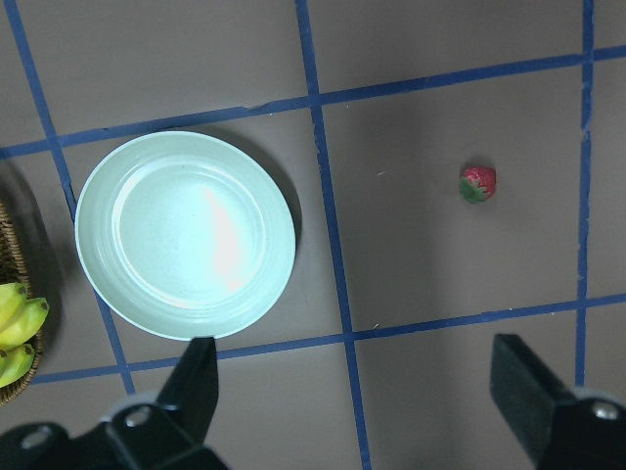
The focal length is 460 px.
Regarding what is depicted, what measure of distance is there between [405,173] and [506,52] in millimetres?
134

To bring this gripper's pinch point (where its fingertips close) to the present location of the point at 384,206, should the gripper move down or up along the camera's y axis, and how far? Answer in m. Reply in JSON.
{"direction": "up", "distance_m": 0.065}

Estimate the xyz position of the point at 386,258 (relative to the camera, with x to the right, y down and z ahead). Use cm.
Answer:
(6.5, 2.5, 44.8)

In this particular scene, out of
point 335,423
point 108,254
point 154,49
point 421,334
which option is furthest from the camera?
point 335,423

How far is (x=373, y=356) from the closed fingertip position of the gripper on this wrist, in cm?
33.6

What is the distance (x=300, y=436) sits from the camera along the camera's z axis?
0.51 metres

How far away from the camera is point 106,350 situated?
0.47m

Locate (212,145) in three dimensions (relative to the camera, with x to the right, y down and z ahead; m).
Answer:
(-0.094, -0.076, 0.396)

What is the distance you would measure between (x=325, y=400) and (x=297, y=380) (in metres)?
0.04

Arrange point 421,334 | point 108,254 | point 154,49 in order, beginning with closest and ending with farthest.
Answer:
point 154,49 < point 108,254 < point 421,334

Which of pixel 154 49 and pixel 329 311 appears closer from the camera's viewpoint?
pixel 154 49

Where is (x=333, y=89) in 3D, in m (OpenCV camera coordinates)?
(0.011, -0.126, 0.401)

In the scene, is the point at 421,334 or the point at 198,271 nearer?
the point at 198,271

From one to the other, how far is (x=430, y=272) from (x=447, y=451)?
22.1cm

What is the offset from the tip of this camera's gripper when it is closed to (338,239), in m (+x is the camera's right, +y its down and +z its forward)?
(0.006, -0.033, 0.282)

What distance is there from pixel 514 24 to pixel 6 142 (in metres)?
0.46

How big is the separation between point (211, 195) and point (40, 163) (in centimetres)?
16.0

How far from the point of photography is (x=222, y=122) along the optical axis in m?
0.41

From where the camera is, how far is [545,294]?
1.513 ft

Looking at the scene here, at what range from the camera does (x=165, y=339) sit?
472mm

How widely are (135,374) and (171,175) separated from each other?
22.2 cm

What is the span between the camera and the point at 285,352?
1.567ft

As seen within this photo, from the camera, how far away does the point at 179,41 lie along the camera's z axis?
0.39 meters

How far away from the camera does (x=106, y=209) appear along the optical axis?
41.7 centimetres

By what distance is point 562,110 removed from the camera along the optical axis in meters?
0.41

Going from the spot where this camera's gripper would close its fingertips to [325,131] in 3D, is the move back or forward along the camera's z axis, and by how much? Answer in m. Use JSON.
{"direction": "forward", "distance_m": 0.253}

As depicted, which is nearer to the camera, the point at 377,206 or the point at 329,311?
the point at 377,206
